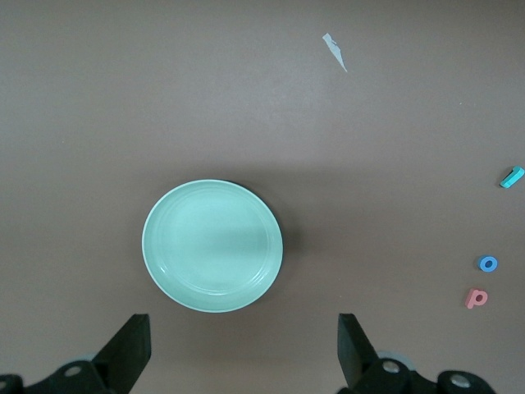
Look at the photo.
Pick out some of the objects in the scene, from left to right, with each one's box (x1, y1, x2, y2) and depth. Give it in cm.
turquoise plate: [142, 180, 283, 313]; 46.8 cm
white paper scrap: [322, 33, 348, 72]; 41.1 cm
pink letter P: [465, 288, 488, 309]; 48.0 cm

